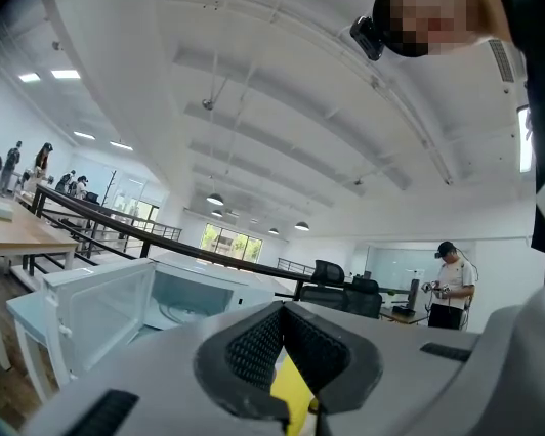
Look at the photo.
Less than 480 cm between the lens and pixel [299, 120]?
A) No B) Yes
B
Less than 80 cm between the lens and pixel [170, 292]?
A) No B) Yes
B
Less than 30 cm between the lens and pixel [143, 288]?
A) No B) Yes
A
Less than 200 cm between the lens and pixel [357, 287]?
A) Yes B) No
A
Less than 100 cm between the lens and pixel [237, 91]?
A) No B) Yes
A
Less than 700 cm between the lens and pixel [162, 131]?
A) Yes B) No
A
